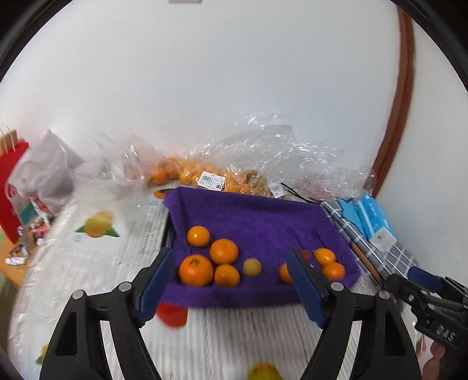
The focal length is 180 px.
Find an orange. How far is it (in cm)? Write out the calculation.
Location: (223, 251)
Edges: (209, 252), (238, 250)
Size in pixels = sqrt((238 - 209)**2 + (252 - 250)**2) = 29 px
Real size ~ 4.1 cm
Depth = focal length * real size / size in pixels = 180 * 4.1 / 29 = 25.4 cm
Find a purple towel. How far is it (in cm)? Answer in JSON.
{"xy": [265, 227], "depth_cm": 34.3}
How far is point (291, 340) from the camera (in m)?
0.173
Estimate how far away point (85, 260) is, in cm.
19.4
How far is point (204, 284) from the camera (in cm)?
20.2
